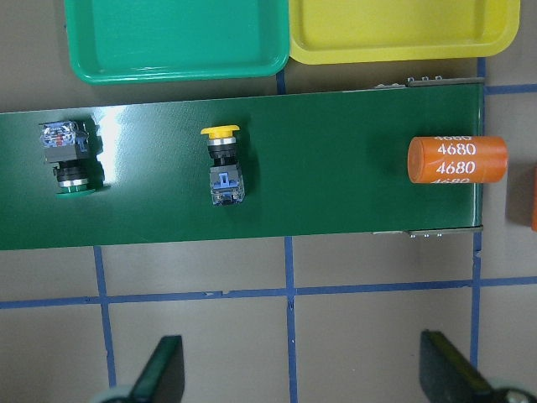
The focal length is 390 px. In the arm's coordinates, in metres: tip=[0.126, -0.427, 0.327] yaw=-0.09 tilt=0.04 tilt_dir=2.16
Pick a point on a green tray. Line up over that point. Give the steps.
Green tray: at (123, 41)
Going straight down, the gripper lands at: (288, 235)
Offset right in the picture ≈ -0.189 m
Offset up in the picture ≈ 0.226 m
Picture right, in the arm's axes = (cos(yaw), sin(yaw)) = (cos(-0.09), sin(-0.09)) = (0.996, -0.090)
Picture up, in the arm's axes = (-sin(yaw), cos(yaw)) = (0.090, 0.996)
Move = offset right · picture right + offset up · picture up = -0.189 · (0.996, -0.090) + 0.226 · (0.090, 0.996) = (-0.168, 0.242) m
Target = tip + move = (0.126, -0.427) + (-0.168, 0.242) = (-0.042, -0.185) m
Length of the move = √((-0.168)² + 0.242²) = 0.295 m
Lined up before moving (within 0.02 m)? 0.295 ≥ 0.02, so no
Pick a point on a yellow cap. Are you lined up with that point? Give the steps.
Yellow cap: at (221, 132)
Going straight down, the gripper lands at: (288, 235)
Offset right in the picture ≈ -0.066 m
Offset up in the picture ≈ 0.110 m
Picture right, in the arm's axes = (cos(yaw), sin(yaw)) = (cos(-0.09), sin(-0.09)) = (0.996, -0.090)
Picture up, in the arm's axes = (-sin(yaw), cos(yaw)) = (0.090, 0.996)
Move = offset right · picture right + offset up · picture up = -0.066 · (0.996, -0.090) + 0.110 · (0.090, 0.996) = (-0.056, 0.116) m
Target = tip + move = (0.126, -0.427) + (-0.056, 0.116) = (0.070, -0.311) m
Length of the move = √((-0.056)² + 0.116²) = 0.129 m
Lined up (within 0.02 m)? 0.129 ≥ 0.02, so no
